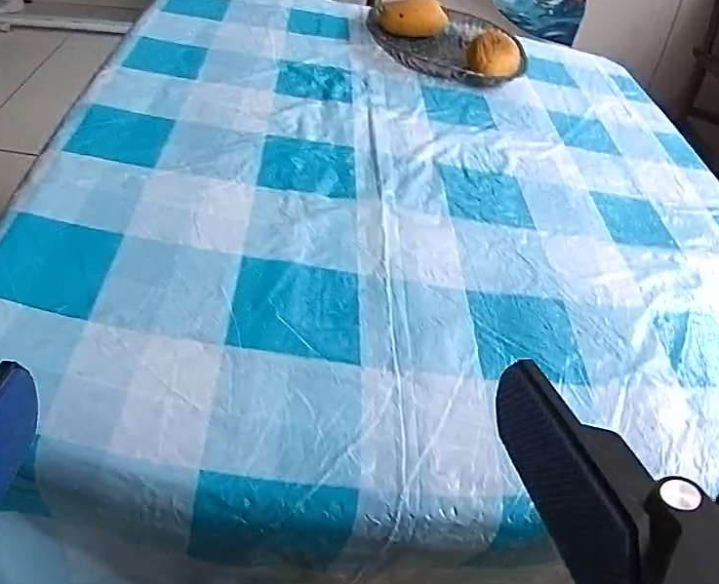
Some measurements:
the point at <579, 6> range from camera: 123.7 cm
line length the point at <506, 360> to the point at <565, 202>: 15.2 cm
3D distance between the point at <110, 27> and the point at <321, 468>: 147.7 cm
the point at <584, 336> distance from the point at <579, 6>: 124.1 cm
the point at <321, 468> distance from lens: 20.3 cm
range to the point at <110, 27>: 133.1 cm
